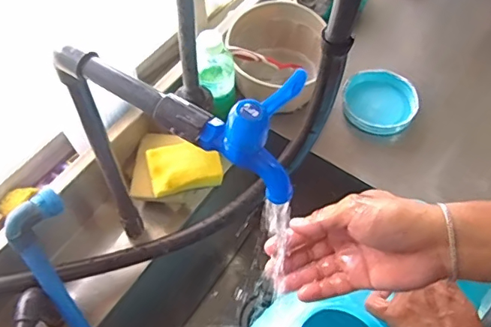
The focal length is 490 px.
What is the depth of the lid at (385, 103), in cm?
81.7
